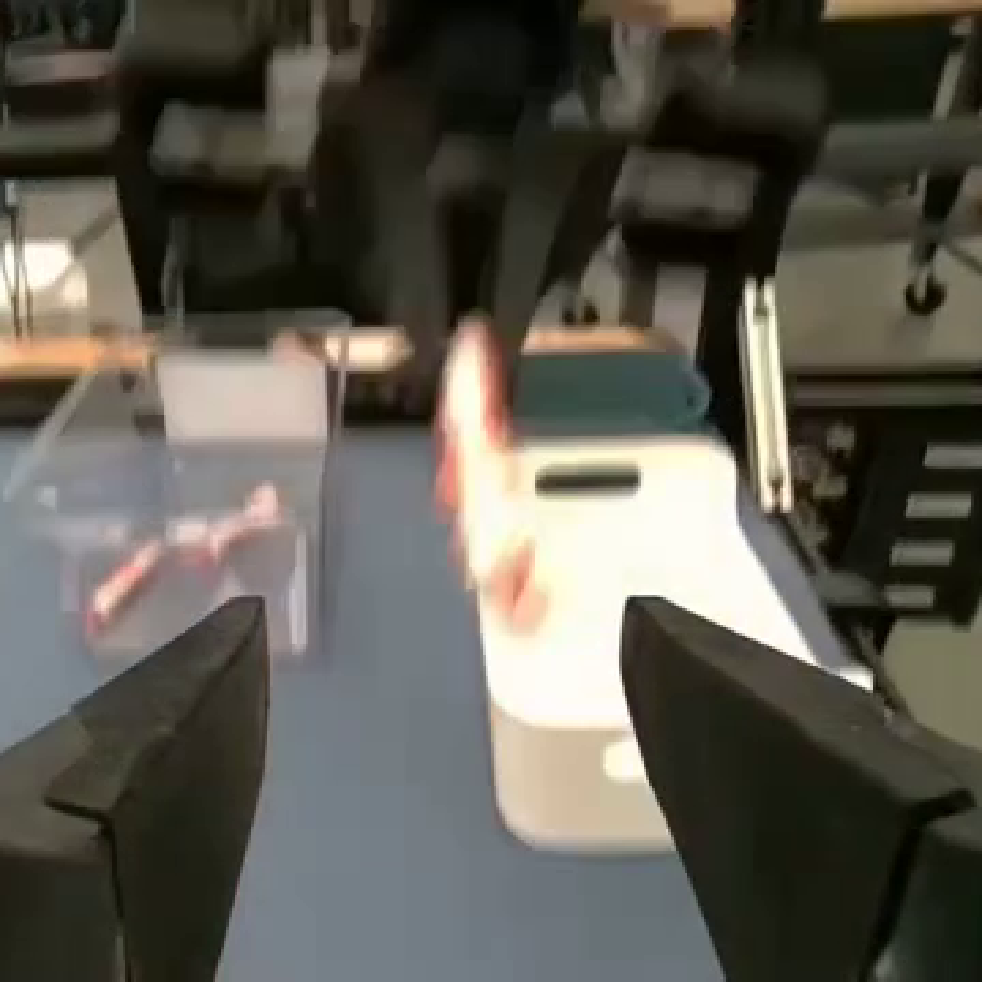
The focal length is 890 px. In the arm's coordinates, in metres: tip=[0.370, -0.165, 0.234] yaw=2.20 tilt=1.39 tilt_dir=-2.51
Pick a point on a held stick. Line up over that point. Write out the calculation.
Held stick: at (467, 451)
Spot straight below the gripper: below the picture
Offset right in the picture ≈ 0.011 m
Offset up in the picture ≈ 0.087 m
Picture right, in the arm's axes = (cos(yaw), sin(yaw)) = (cos(2.20), sin(2.20)) = (-0.589, 0.808)
Picture up, in the arm's axes = (-sin(yaw), cos(yaw)) = (-0.808, -0.589)
Move = offset right * picture right + offset up * picture up = 0.011 * (-0.589, 0.808) + 0.087 * (-0.808, -0.589) = (-0.077, -0.042) m
New position = tip + move = (0.370, -0.165) + (-0.077, -0.042) = (0.293, -0.207) m
Distance to move = sqrt((-0.077)^2 + (-0.042)^2) = 0.088 m
Lined up already (within 0.02 m)? 0.088 >= 0.02, so no
